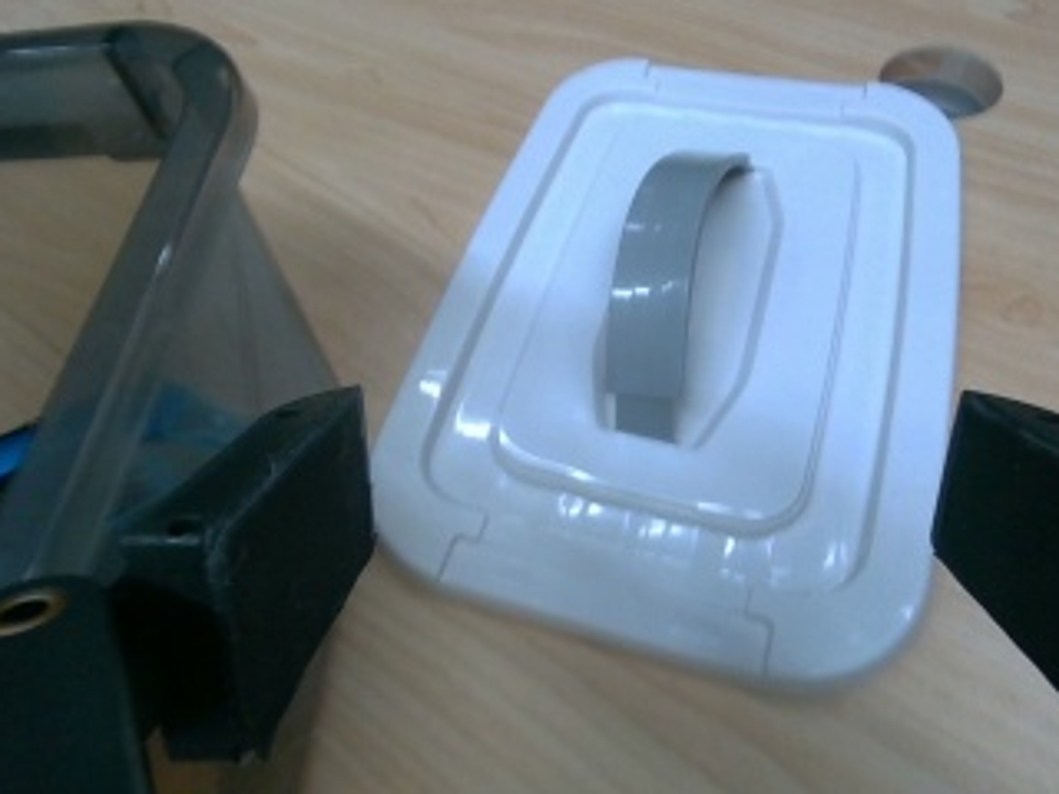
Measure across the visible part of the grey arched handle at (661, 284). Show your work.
Real span: about 9.7 cm
Edge pixels: (622, 431), (697, 153)
Apparent span = sqrt((697 - 622)^2 + (431 - 153)^2) = 288 px
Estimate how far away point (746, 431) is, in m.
0.223
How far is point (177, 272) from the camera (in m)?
0.120
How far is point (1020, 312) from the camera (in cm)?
24.5
